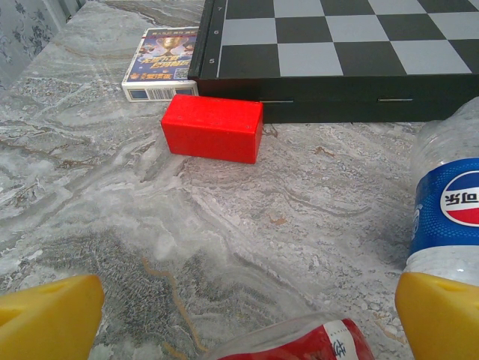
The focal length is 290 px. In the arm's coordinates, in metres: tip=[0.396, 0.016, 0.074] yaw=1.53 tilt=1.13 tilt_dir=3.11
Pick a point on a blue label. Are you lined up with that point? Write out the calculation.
Blue label: pixel (446, 213)
Going straight down, the gripper lands at: (249, 332)
Offset right in the image ≈ 0.082 m
Offset up in the image ≈ 0.034 m
Image right, in the arm's axes = (cos(yaw), sin(yaw)) = (cos(1.53), sin(1.53)) = (0.041, 0.999)
Image up, in the arm's axes = (-sin(yaw), cos(yaw)) = (-0.999, 0.041)
Move = offset right × image right + offset up × image up = 0.082 × (0.041, 0.999) + 0.034 × (-0.999, 0.041) = (-0.031, 0.083) m
New position = tip + move = (0.396, 0.016) + (-0.031, 0.083) = (0.365, 0.099) m
Length of the move = √((-0.031)² + 0.083²) = 0.089 m
Lined up (within 0.02 m)? 0.089 ≥ 0.02, so no
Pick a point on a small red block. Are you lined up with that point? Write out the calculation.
Small red block: pixel (221, 129)
Going straight down, the gripper lands at: (249, 332)
Offset right in the image ≈ -0.015 m
Offset up in the image ≈ 0.104 m
Image right, in the arm's axes = (cos(yaw), sin(yaw)) = (cos(1.53), sin(1.53)) = (0.041, 0.999)
Image up, in the arm's axes = (-sin(yaw), cos(yaw)) = (-0.999, 0.041)
Move = offset right × image right + offset up × image up = -0.015 × (0.041, 0.999) + 0.104 × (-0.999, 0.041) = (-0.105, -0.011) m
New position = tip + move = (0.396, 0.016) + (-0.105, -0.011) = (0.291, 0.005) m
Length of the move = √((-0.105)² + (-0.011)²) = 0.106 m
Lined up (within 0.02 m)? 0.106 ≥ 0.02, so no
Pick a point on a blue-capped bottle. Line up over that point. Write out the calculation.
Blue-capped bottle: pixel (444, 164)
Going straight down, the gripper lands at: (249, 332)
Offset right in the image ≈ 0.091 m
Offset up in the image ≈ 0.060 m
Image right, in the arm's axes = (cos(yaw), sin(yaw)) = (cos(1.53), sin(1.53)) = (0.041, 0.999)
Image up, in the arm's axes = (-sin(yaw), cos(yaw)) = (-0.999, 0.041)
Move = offset right × image right + offset up × image up = 0.091 × (0.041, 0.999) + 0.060 × (-0.999, 0.041) = (-0.056, 0.093) m
New position = tip + move = (0.396, 0.016) + (-0.056, 0.093) = (0.340, 0.109) m
Length of the move = √((-0.056)² + 0.093²) = 0.109 m
Lined up before the move (within 0.02 m)? 0.109 ≥ 0.02, so no
